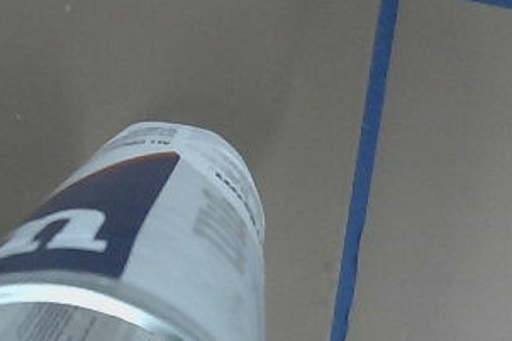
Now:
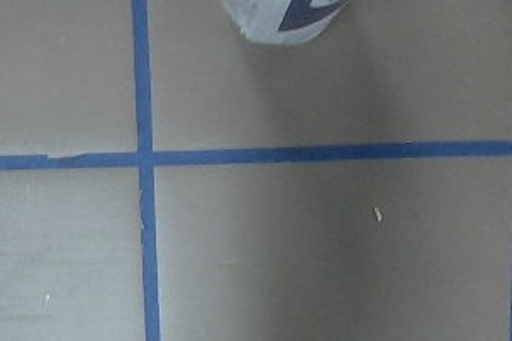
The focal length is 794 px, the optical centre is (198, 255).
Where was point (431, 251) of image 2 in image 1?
out of view
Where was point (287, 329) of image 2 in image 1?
out of view
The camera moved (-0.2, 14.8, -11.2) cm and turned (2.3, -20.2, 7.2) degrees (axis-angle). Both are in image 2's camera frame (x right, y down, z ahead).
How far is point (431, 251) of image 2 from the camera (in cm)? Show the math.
Same point in image 1: out of view, so can't triangulate
Estimated depth ≈ 51.3 cm
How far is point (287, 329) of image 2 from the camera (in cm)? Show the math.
Same point in image 1: out of view, so can't triangulate
Estimated depth ≈ 52.4 cm
